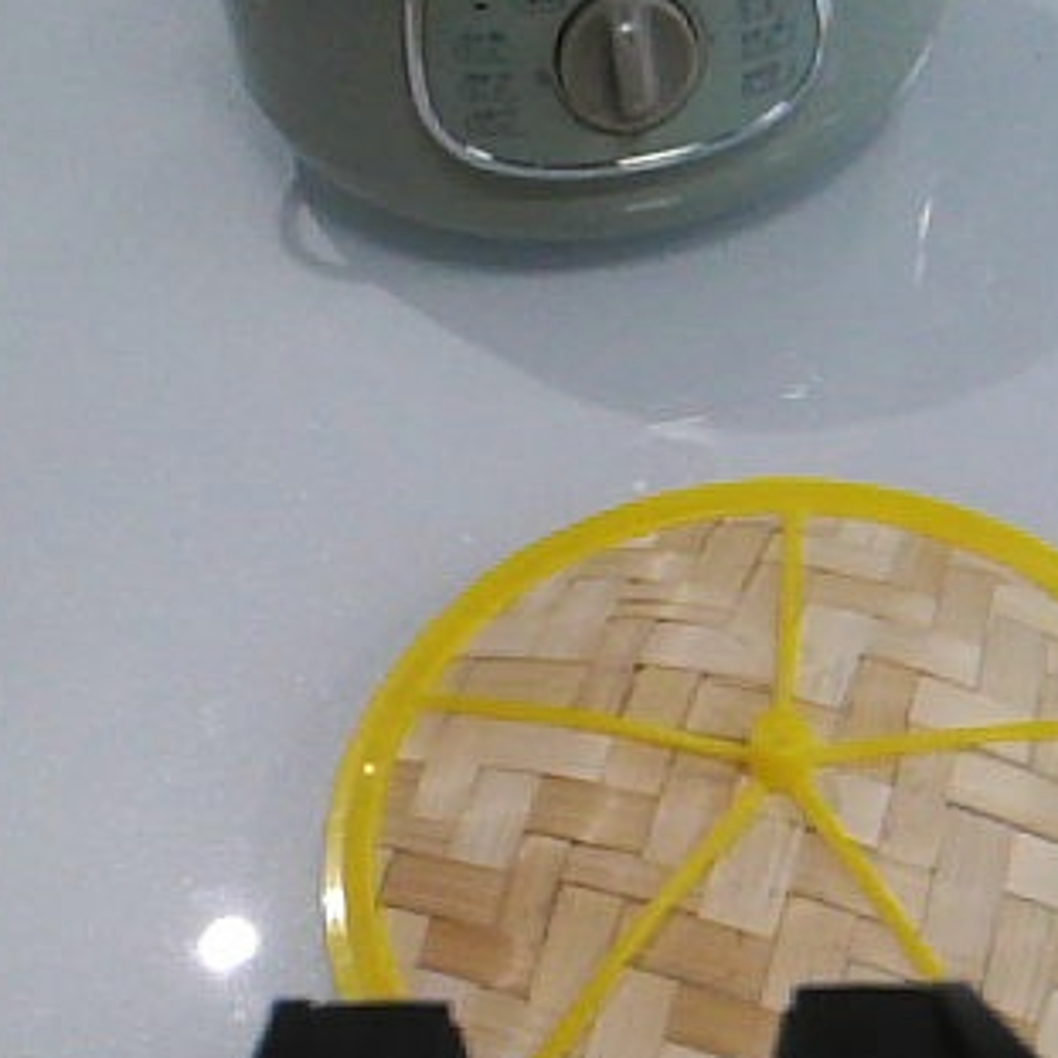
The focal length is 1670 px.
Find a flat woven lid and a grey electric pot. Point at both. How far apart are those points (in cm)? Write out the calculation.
Flat woven lid: at (811, 858), depth ≈ 37.2 cm
Grey electric pot: at (590, 39), depth ≈ 46.6 cm
Difference across the image ≈ 22.2 cm
Depth difference = 46.6 − 37.2 = 9.4 cm
Total distance = √(difference across the image² + depth difference²) = √(22.2² + 9.4²) = 24.1 cm
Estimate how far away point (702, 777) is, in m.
0.387
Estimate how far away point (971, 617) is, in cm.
41.7
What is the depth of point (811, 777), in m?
0.381
